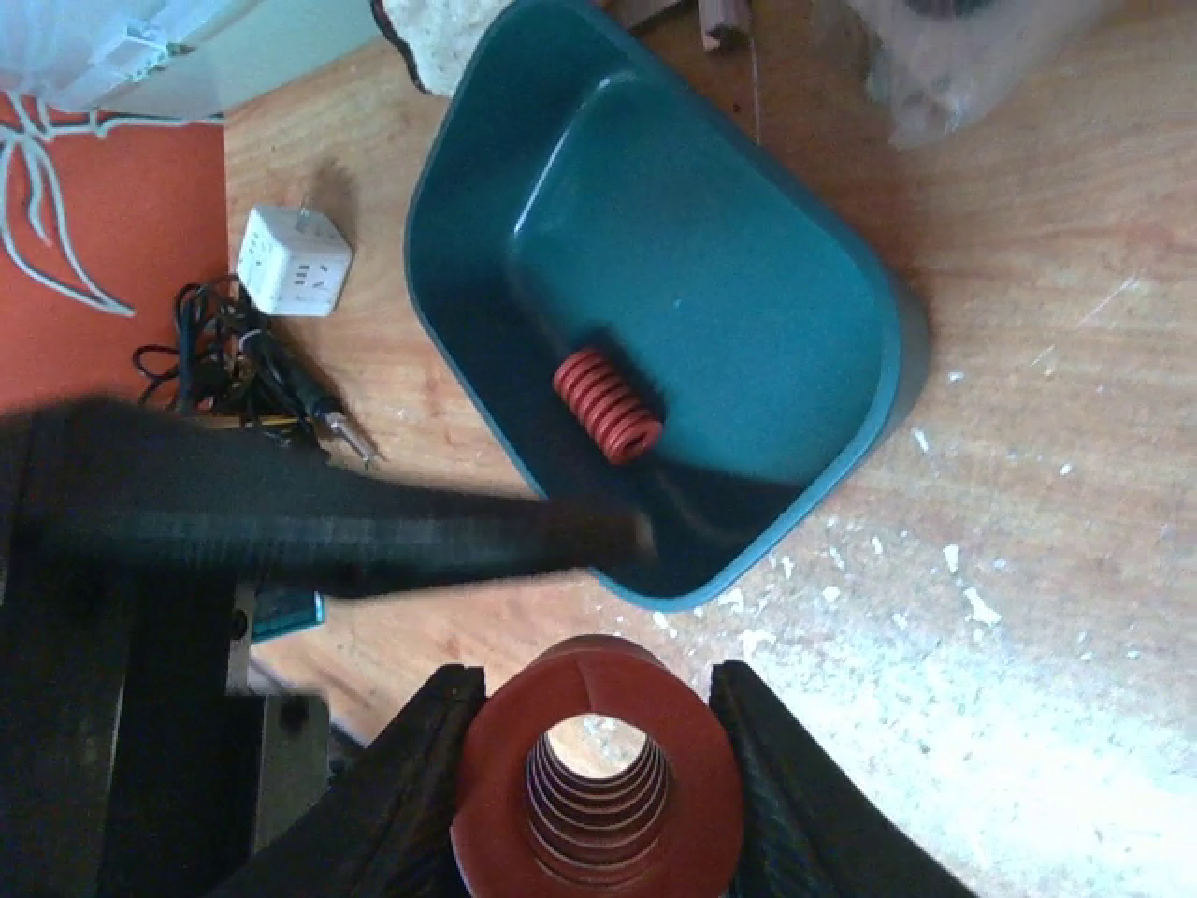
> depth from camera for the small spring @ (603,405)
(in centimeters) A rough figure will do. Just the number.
34
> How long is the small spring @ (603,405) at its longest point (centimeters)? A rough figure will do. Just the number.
6
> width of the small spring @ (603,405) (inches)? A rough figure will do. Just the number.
1
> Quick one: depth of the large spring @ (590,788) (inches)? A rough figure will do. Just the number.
4
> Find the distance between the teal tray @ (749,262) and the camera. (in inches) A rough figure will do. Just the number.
12
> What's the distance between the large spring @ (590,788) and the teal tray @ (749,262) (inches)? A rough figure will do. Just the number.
10
